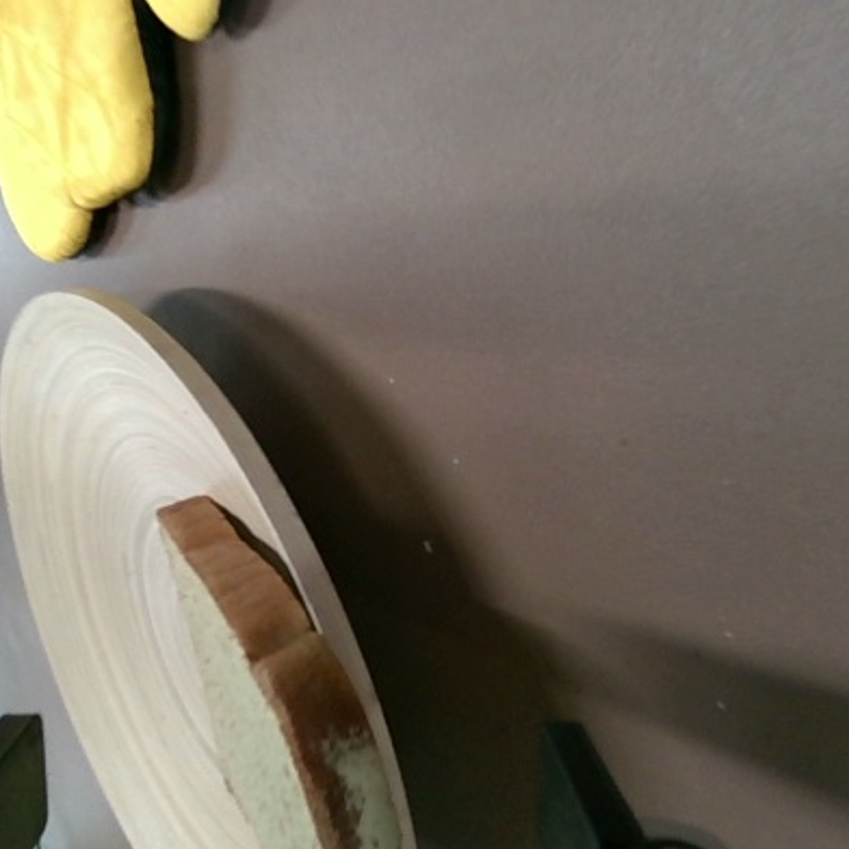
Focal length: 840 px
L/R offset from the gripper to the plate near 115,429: 8.2 centimetres left
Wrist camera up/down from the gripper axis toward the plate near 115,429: up
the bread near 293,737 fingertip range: 1.4 centimetres
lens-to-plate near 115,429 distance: 33.2 centimetres
